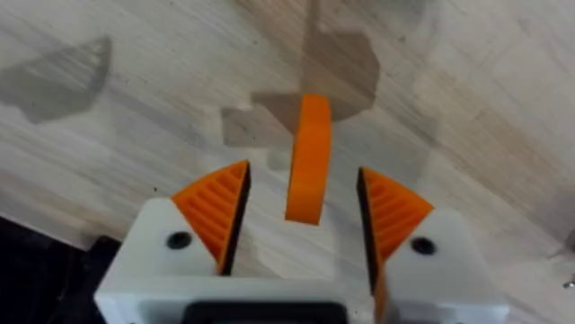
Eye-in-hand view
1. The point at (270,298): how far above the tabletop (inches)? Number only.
7
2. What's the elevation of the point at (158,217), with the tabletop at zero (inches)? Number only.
5
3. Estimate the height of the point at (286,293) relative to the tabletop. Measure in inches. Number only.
7
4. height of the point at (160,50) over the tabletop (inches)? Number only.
0
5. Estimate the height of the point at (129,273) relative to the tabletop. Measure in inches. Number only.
6
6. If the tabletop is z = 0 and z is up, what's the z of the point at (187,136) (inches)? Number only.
0
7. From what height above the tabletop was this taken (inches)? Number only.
9
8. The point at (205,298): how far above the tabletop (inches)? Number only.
7
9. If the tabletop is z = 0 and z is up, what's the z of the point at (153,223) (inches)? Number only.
5
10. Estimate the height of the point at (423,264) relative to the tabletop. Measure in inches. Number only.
6
